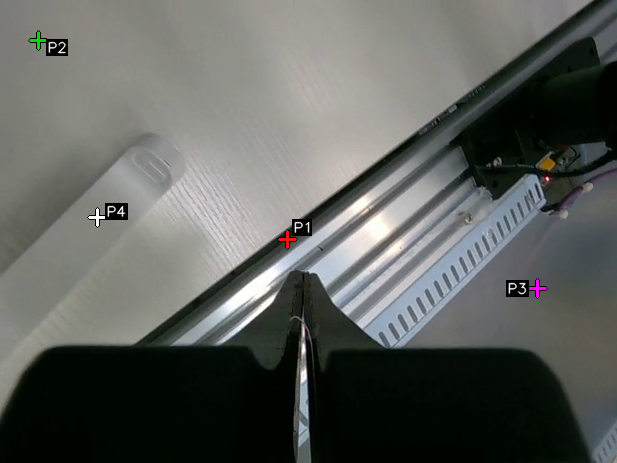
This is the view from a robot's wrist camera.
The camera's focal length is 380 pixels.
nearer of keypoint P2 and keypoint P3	keypoint P2
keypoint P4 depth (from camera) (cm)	20.4
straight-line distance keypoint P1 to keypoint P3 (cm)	28.4
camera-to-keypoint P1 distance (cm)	26.6
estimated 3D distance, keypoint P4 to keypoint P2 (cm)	9.4
